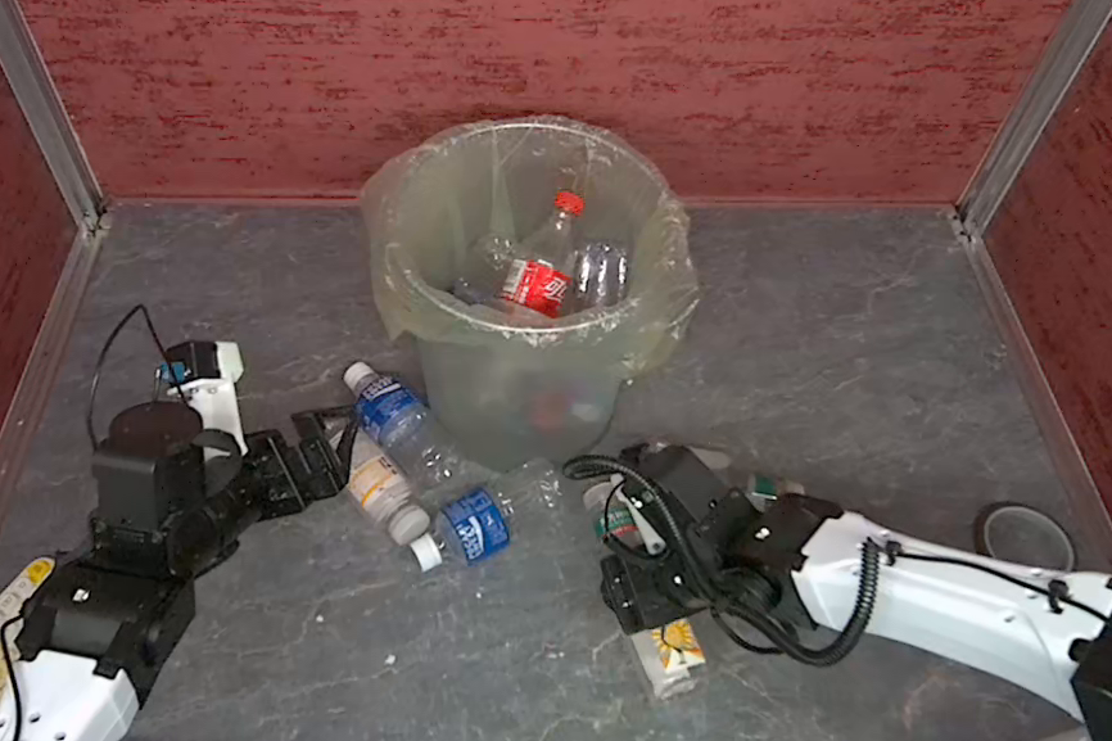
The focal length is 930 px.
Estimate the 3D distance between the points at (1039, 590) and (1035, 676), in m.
0.046
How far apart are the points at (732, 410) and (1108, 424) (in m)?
0.406
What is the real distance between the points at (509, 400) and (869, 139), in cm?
60.6
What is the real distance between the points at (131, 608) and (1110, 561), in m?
0.970
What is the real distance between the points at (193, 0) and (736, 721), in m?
0.922
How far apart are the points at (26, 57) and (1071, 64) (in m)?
1.205
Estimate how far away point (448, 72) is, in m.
1.108
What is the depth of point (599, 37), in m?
1.055
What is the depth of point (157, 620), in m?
0.557
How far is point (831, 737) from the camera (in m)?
0.827
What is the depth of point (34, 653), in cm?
52.9
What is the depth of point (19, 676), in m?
0.517
